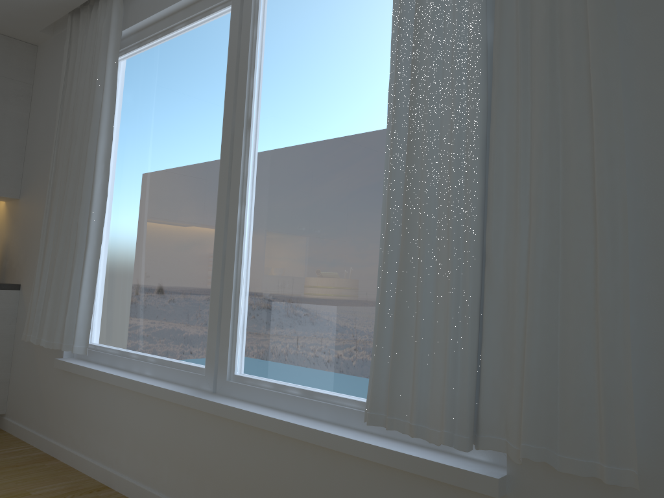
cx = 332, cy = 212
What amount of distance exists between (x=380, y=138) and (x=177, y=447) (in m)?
1.61

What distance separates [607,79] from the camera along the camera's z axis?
143 centimetres

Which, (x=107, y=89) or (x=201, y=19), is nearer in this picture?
(x=201, y=19)

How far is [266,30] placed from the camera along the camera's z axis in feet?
8.61

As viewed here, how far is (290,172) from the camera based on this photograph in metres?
2.39

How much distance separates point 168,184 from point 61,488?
1567 mm

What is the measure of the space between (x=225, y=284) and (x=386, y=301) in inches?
39.2

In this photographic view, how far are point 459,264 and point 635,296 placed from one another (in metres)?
0.43

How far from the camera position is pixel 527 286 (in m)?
1.48

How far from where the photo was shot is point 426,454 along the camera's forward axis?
5.56ft

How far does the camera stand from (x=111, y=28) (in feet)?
10.9

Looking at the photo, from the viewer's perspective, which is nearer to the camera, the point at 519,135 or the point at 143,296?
the point at 519,135

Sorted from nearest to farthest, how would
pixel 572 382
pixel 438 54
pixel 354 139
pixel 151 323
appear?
pixel 572 382 → pixel 438 54 → pixel 354 139 → pixel 151 323

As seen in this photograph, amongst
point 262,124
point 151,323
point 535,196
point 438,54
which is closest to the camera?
point 535,196

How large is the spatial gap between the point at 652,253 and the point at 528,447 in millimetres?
550

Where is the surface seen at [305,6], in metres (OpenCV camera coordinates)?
(-0.12, -0.89, 2.47)

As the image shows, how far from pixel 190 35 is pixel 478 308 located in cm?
224

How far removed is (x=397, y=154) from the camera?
1.84 metres

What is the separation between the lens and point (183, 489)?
2.45m

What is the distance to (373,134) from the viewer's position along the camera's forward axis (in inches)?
83.6

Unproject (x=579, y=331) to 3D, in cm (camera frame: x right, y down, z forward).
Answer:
(60, 29, 139)

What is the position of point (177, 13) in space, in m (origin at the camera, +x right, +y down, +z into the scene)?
(-0.84, -1.08, 3.10)

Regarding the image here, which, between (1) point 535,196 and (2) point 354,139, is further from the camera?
(2) point 354,139
